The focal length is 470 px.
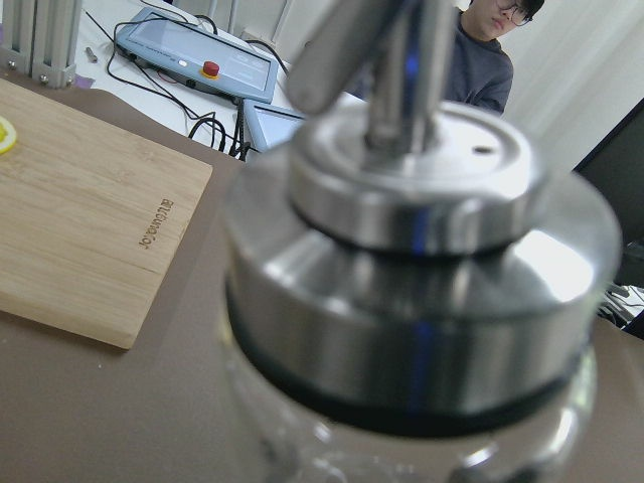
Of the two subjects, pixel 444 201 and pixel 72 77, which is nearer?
pixel 444 201

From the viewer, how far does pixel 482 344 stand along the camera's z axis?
200mm

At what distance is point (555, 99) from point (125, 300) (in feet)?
7.383

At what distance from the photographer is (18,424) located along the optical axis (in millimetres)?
270

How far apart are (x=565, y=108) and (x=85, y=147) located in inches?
85.05

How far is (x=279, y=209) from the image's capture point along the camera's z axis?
0.691ft

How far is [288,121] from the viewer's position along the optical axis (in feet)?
2.837

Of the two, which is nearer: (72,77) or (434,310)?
(434,310)

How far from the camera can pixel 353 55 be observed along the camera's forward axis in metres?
0.162

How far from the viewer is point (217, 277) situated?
41.6cm

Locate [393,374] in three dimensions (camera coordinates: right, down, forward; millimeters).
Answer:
(29, 56, 192)

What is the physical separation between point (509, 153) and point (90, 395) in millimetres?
288

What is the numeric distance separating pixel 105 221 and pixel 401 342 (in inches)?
11.64

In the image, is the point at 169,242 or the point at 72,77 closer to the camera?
the point at 169,242

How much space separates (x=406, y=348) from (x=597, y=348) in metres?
0.559

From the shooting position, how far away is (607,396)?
1.811 feet

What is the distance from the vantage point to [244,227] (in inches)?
8.16

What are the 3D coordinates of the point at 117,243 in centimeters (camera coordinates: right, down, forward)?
(-16.5, 0.2, 37.4)

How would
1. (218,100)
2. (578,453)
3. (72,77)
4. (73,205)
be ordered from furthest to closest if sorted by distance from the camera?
(218,100) → (72,77) → (578,453) → (73,205)

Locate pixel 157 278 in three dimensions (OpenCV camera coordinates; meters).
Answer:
(-0.131, 0.030, 0.367)

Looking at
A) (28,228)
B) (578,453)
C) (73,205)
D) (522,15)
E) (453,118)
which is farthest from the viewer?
(522,15)

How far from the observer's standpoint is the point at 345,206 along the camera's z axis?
0.182m

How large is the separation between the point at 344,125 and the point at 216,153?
1.212 feet
